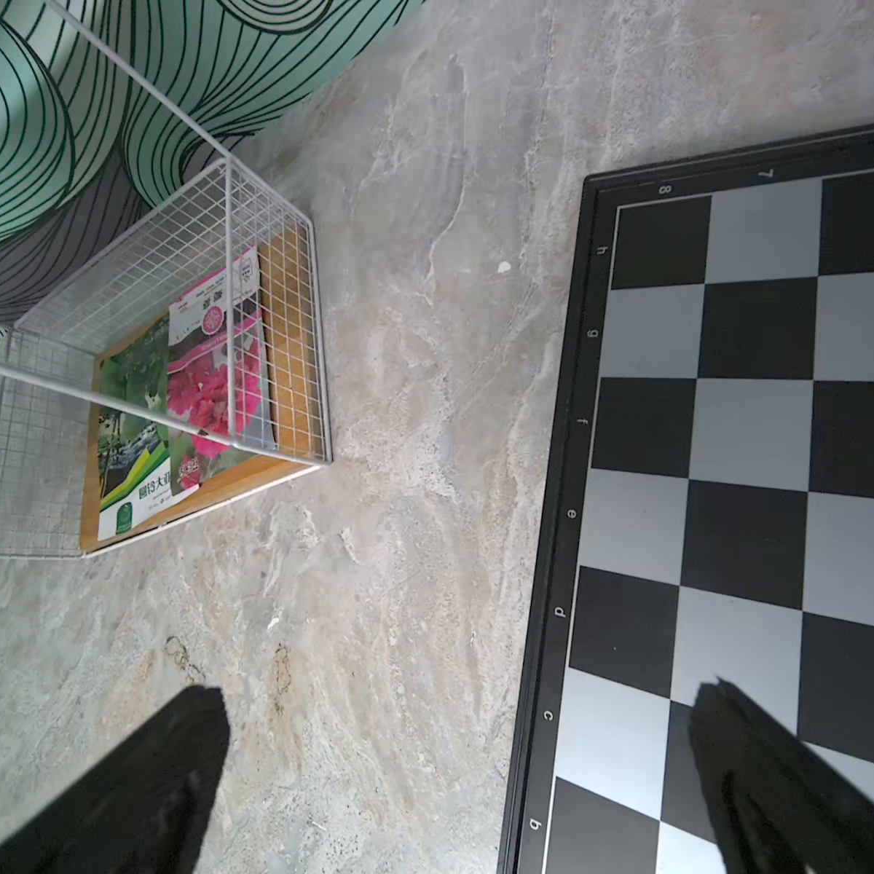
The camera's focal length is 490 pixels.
Side offset from my fingertips to the chessboard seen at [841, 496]? -> The arm's lateral step to align the jaws with the chessboard is 14.1 centimeters right.
Along the approach vector, what's the offset from the TCP to the chessboard? -> Looking down the gripper's axis, the fingertips are behind the chessboard by 8.8 centimeters.
